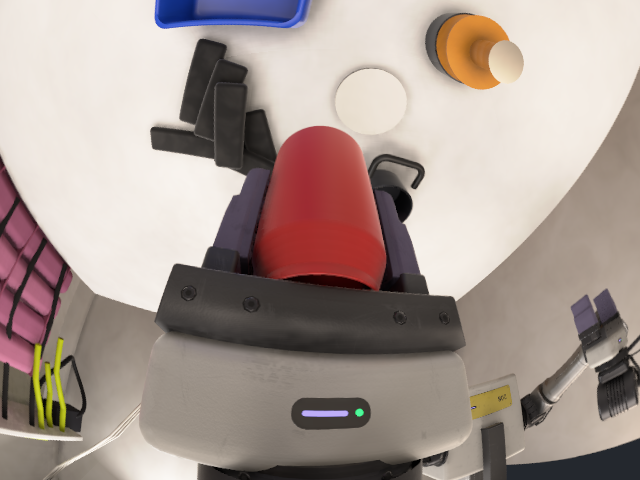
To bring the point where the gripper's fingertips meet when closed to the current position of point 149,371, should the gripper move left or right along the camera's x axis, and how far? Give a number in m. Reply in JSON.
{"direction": "left", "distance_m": 0.040}

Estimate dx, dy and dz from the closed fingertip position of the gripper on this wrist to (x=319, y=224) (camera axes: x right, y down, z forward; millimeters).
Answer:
(2, 14, -57)

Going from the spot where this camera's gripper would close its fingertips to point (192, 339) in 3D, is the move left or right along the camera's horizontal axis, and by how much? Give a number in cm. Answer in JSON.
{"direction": "left", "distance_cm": 3.0}

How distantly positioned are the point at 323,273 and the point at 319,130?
0.267ft

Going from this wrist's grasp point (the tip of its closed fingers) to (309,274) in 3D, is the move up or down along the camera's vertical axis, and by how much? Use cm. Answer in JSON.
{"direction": "down", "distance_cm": 2.8}

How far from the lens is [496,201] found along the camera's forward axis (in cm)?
37.9

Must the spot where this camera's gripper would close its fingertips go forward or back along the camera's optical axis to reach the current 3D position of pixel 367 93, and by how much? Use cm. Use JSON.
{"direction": "forward", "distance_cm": 12.2}

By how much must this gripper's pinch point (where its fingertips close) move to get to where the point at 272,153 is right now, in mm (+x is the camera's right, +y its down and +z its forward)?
(-63, -101, 186)

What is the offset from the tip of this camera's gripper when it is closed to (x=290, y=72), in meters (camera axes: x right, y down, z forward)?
(-0.033, -0.180, 0.109)

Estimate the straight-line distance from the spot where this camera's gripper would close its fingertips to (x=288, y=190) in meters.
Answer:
0.044

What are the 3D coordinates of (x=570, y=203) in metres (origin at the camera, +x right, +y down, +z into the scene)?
(1.806, -0.263, 1.069)

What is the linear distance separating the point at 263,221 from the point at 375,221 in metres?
0.041

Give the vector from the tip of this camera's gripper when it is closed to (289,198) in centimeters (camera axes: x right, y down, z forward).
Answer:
(-0.9, 0.4, -4.7)

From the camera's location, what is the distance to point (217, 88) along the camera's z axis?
219 mm

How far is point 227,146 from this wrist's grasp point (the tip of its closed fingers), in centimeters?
21.3

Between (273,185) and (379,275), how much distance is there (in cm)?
5.6

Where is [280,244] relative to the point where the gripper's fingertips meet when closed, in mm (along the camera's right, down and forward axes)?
(-10, 20, -56)

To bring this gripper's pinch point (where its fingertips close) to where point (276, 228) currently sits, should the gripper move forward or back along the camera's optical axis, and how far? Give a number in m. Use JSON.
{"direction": "back", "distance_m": 0.054}

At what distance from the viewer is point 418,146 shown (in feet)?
1.023

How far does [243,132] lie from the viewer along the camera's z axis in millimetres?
269
